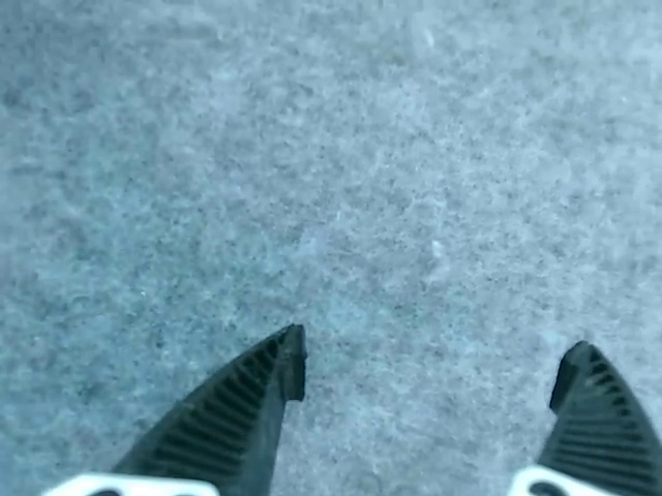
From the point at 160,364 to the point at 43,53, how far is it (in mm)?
96

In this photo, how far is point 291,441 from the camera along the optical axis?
0.421ft

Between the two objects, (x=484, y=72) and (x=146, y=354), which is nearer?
(x=146, y=354)

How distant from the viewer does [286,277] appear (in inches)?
5.24

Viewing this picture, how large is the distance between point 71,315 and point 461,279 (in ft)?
0.359

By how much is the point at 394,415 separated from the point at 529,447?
41 millimetres

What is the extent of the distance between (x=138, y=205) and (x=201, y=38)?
0.176ft

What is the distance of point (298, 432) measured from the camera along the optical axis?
0.129 m

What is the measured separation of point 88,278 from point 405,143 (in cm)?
9.9

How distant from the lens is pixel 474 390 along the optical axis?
0.137 m

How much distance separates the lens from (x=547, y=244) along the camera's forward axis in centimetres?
14.5

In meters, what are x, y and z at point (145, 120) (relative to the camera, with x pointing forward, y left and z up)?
(0.134, 0.056, 0.037)

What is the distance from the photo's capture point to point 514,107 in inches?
5.94

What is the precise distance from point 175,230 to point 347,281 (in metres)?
0.051

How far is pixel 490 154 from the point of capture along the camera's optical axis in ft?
0.482

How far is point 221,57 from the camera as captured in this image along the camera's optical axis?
5.52 inches

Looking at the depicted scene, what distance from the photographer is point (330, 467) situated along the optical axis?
12.9cm

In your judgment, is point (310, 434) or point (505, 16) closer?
point (310, 434)

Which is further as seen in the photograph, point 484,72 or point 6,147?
point 484,72

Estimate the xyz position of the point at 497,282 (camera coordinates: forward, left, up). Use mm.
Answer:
(142, -47, -10)

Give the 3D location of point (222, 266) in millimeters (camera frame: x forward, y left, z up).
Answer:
(131, 34, -5)
